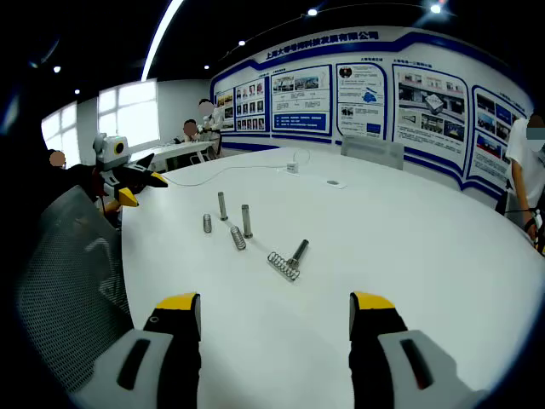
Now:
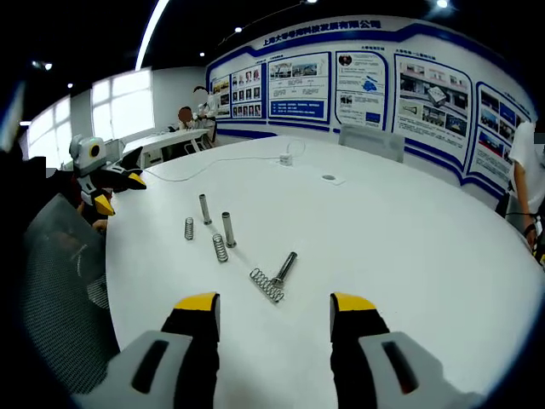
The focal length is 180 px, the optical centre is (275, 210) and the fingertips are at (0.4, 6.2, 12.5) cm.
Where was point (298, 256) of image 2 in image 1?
[309, 245]
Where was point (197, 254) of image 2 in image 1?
[215, 245]
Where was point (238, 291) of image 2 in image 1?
[254, 274]
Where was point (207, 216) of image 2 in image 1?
[224, 213]
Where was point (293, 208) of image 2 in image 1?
[302, 207]
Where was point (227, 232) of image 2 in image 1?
[245, 224]
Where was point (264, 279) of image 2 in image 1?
[280, 261]
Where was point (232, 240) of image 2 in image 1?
[249, 232]
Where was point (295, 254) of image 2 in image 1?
[306, 241]
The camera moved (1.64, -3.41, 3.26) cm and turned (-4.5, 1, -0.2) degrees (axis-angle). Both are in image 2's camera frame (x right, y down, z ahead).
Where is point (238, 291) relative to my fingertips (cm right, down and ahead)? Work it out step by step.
Match in image 1: (254, 274)
Lens distortion: too large to triangulate
Depth by eye: about 20.2 cm
Right of the camera: about -4.7 cm
Down from the camera: about 10.0 cm
From the fingertips = (right, down, depth) - fingertips = (-4.7, 10.0, 20.2) - (0.4, 6.2, 12.5) = (-5.1, 3.8, 7.7) cm
Between the fingers? no
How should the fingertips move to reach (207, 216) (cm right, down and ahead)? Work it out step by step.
Match in image 1: (224, 213)
Lens distortion: too large to triangulate
Depth by eye: about 31.2 cm
Right of the camera: about -12.5 cm
Down from the camera: about 1.1 cm
From the fingertips = (right, down, depth) - fingertips = (-12.5, 1.1, 31.2) - (0.4, 6.2, 12.5) = (-12.9, -5.1, 18.7) cm
Between the fingers? no
